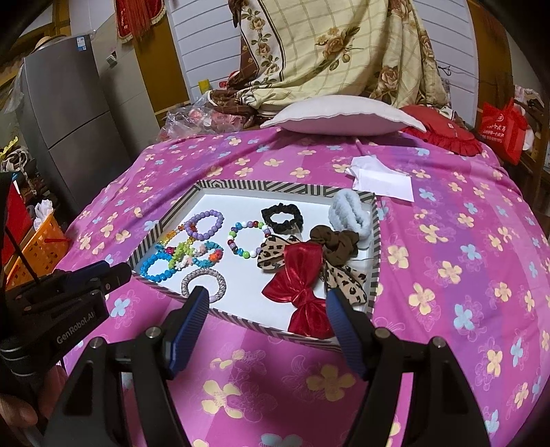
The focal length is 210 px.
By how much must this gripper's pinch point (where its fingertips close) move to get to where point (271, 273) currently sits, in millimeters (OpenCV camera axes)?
(6, 12, 133)

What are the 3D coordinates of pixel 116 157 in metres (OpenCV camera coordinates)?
(-1.060, -0.553, 1.143)

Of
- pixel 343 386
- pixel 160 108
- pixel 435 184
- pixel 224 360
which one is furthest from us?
pixel 160 108

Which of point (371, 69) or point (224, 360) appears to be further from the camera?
point (371, 69)

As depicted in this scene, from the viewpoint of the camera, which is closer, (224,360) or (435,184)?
(224,360)

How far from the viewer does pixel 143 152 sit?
0.725m

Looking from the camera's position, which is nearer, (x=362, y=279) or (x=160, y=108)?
(x=362, y=279)

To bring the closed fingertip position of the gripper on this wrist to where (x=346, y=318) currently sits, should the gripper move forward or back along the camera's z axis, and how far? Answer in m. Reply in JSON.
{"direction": "back", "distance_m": 0.045}

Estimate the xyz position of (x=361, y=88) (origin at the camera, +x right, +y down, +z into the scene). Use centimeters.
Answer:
(41.3, -63.0, 67.2)

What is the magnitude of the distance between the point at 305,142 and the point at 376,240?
0.407 meters

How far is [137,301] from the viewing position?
0.863 feet

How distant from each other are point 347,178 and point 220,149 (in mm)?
408

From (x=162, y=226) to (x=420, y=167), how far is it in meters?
0.573

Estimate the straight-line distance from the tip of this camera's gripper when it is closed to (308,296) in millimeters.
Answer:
93

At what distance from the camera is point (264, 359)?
18.8 centimetres

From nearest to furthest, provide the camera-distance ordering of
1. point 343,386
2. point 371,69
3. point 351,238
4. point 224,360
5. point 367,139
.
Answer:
point 343,386 → point 224,360 → point 351,238 → point 367,139 → point 371,69

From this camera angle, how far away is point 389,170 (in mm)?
379

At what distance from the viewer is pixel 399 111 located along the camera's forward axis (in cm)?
39.2

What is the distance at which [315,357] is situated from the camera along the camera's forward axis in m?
0.181

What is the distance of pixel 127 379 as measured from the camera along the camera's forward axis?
17.3 cm

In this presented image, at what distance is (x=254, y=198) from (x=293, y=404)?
1.073 ft

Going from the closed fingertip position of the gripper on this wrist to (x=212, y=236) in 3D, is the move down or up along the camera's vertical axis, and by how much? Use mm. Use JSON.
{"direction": "up", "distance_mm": 34}

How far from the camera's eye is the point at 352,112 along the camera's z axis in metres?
0.412

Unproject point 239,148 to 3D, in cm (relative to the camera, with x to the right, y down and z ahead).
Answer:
(-8.1, -26.7, 60.3)

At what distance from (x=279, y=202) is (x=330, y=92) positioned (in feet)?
2.050

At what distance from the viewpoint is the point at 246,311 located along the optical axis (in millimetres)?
231

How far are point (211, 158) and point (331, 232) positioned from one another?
18.88 inches
